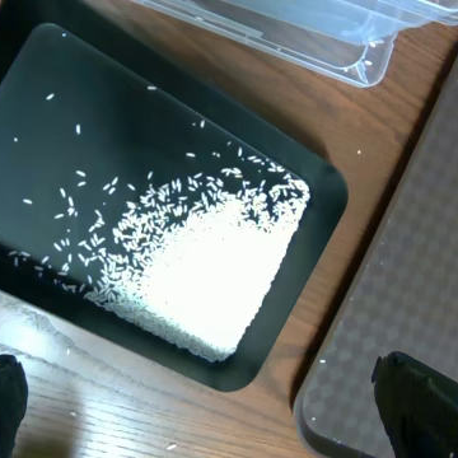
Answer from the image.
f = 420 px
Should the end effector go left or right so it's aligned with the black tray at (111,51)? Left.
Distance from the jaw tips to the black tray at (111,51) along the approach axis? About 262 mm.
